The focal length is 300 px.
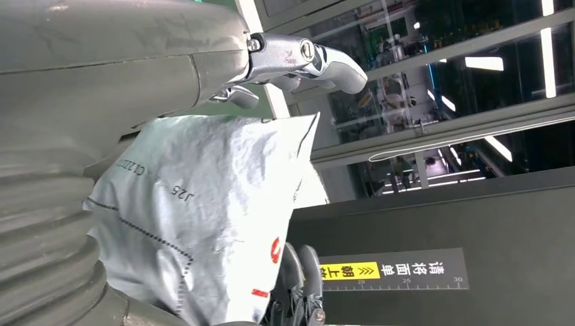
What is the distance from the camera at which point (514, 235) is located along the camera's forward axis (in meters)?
0.236

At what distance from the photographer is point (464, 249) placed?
0.252 metres

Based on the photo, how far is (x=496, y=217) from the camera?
0.236m

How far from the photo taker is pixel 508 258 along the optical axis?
0.243 metres

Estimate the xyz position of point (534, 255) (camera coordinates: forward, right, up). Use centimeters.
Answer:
(23.5, 20.0, -7.3)

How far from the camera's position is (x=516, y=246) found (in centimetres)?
23.8

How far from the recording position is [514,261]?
0.242m

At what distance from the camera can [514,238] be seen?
23.6 cm

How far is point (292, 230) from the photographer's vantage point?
0.310 meters

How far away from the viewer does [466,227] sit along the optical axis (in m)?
0.246
